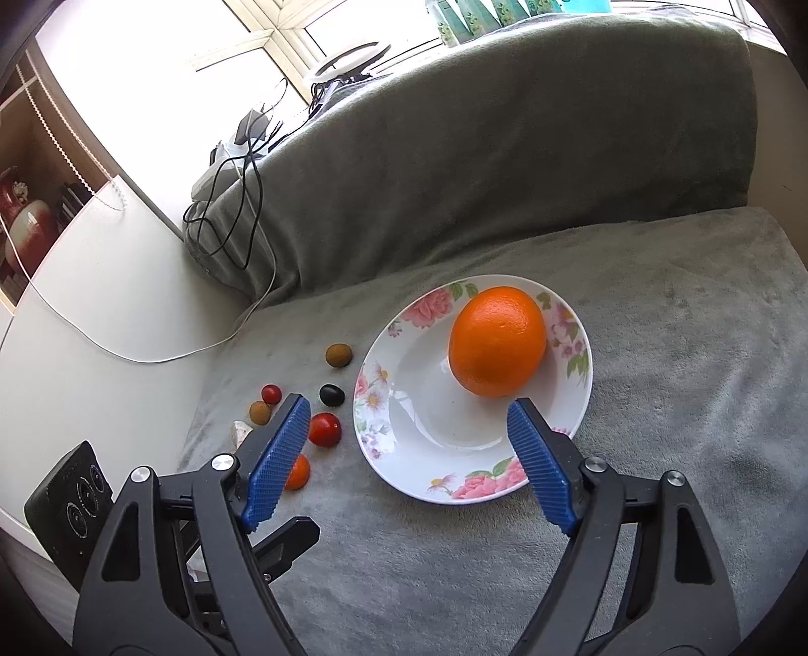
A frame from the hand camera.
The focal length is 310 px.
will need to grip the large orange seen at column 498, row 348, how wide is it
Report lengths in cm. 6.3
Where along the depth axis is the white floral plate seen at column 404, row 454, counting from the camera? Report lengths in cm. 20.6
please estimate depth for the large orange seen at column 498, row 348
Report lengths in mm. 176
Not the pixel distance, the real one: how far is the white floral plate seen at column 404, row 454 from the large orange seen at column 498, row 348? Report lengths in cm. 10.0
